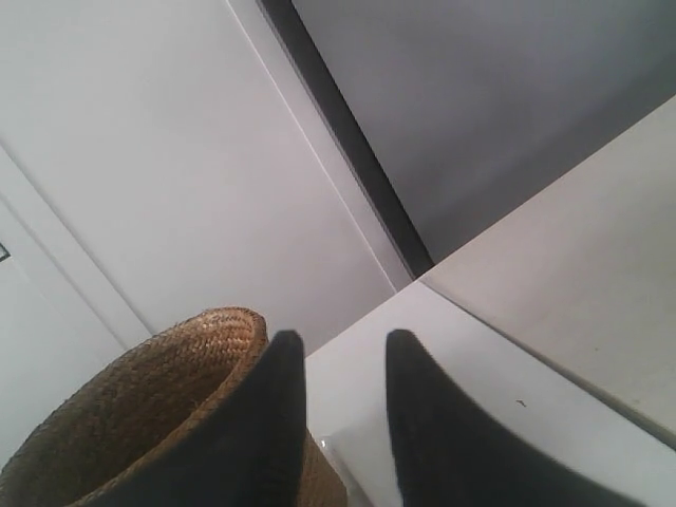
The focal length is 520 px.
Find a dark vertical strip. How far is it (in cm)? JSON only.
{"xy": [349, 138], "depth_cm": 120.3}
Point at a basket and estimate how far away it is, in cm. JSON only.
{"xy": [138, 413], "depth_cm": 60.4}
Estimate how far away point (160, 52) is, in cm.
108.6
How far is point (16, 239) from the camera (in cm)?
114.4
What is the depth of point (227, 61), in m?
1.12
